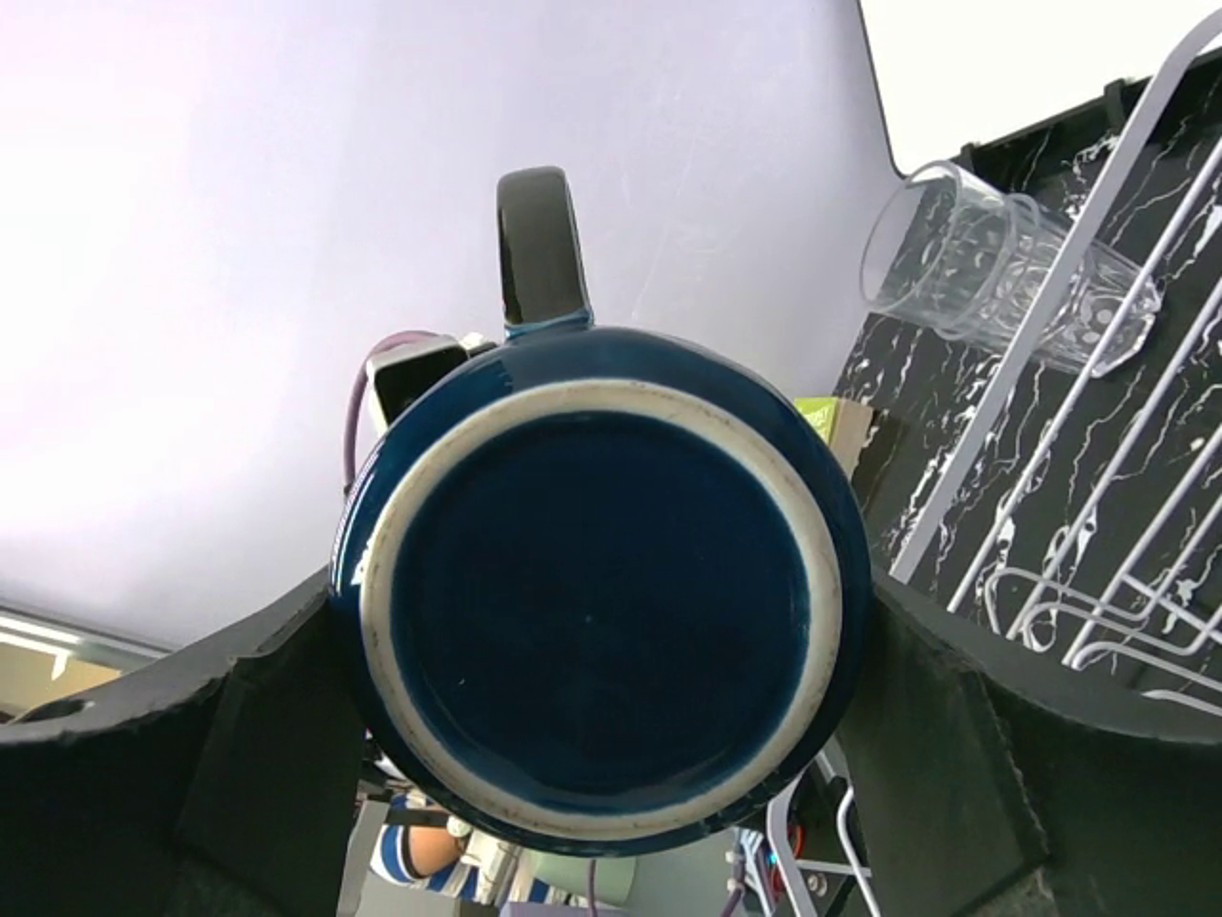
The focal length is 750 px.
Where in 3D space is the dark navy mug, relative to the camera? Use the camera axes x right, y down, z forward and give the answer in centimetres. (-0.3, 1.4, 10.9)
